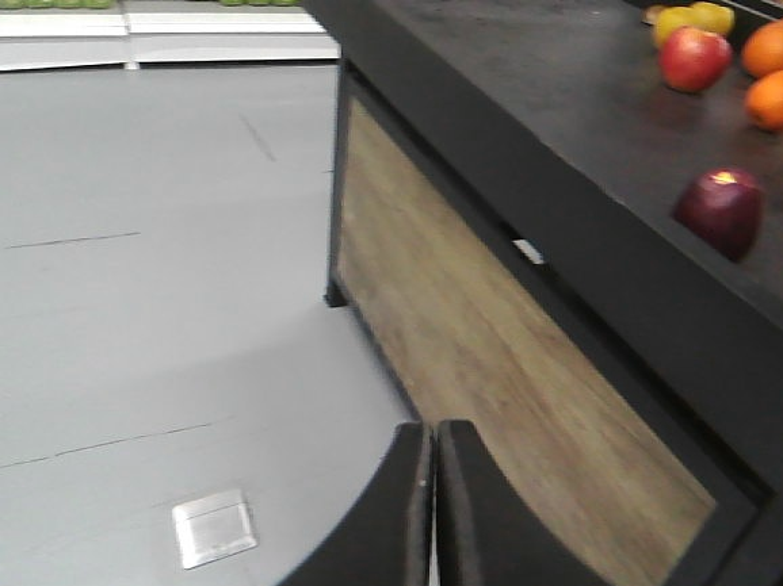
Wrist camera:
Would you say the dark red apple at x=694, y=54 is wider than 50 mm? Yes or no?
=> Yes
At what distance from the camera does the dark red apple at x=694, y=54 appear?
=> About 96.1 cm
